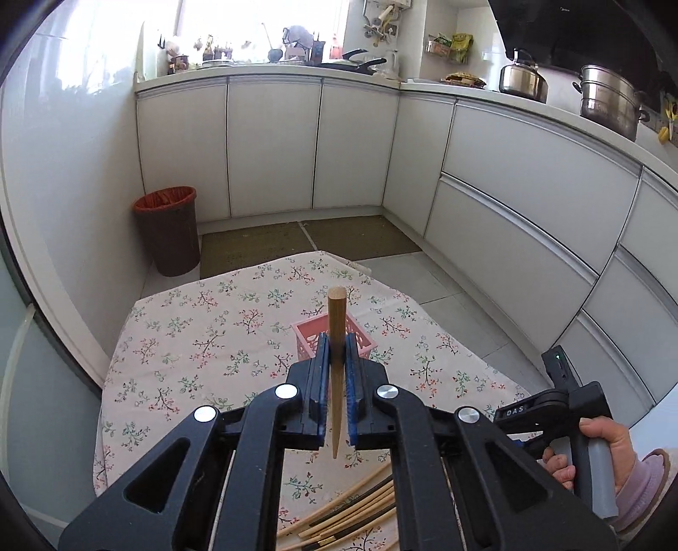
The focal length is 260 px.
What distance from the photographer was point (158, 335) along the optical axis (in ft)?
1.230

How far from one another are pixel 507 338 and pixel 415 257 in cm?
55.0

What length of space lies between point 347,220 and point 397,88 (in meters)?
0.755

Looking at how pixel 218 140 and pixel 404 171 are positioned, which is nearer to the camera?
pixel 218 140

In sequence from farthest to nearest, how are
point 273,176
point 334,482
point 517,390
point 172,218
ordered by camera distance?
point 273,176 → point 172,218 → point 517,390 → point 334,482

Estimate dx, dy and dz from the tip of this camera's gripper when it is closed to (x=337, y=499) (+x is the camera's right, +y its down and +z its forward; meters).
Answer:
(-0.002, 0.222, 0.090)

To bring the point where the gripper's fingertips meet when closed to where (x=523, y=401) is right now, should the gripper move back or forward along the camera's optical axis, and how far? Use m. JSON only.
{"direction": "forward", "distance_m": 0.057}

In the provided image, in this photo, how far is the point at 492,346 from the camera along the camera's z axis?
76.4 cm

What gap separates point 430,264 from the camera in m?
1.128

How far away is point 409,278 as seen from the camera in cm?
103.1

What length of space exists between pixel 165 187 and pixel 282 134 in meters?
0.560

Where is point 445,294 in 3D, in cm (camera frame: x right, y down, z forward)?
(41.8, 7.0, 97.1)

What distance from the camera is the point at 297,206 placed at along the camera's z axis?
1.243 meters

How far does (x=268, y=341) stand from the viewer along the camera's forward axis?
40.7 centimetres

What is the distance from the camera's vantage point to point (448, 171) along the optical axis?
90.9 centimetres

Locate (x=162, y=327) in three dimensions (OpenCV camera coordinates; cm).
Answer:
(-31.9, 9.1, 38.8)

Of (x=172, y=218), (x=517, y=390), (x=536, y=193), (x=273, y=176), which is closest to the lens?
(x=517, y=390)

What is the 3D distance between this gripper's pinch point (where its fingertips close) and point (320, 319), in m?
0.200

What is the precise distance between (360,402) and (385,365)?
13.47 inches

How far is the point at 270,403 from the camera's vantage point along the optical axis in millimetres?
68

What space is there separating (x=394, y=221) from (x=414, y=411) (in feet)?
4.562

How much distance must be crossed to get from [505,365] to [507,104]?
0.843 metres

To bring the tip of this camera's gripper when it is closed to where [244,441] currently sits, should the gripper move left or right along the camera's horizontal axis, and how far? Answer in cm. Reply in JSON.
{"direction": "left", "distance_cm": 2.3}

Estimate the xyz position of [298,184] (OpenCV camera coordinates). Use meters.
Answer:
(-0.189, -0.436, 1.169)

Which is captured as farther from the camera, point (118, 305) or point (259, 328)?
point (118, 305)

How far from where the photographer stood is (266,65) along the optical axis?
756 millimetres

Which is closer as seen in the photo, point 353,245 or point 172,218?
point 172,218
